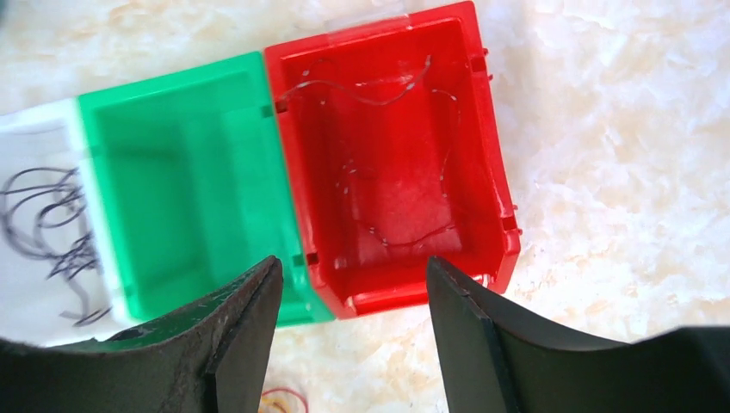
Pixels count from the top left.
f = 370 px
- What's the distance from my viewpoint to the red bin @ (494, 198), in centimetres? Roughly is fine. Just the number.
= 21
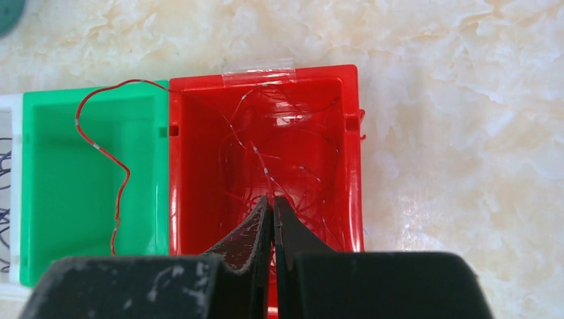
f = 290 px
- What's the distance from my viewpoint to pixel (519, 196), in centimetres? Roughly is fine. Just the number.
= 21
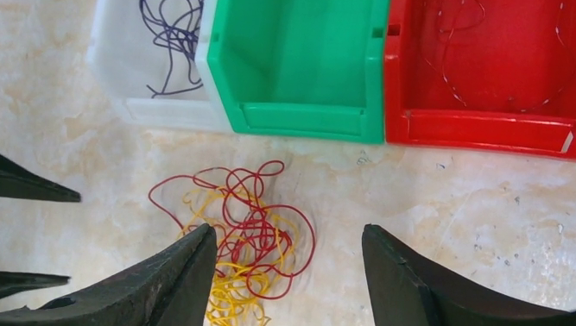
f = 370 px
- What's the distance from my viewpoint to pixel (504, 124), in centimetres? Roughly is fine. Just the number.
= 22
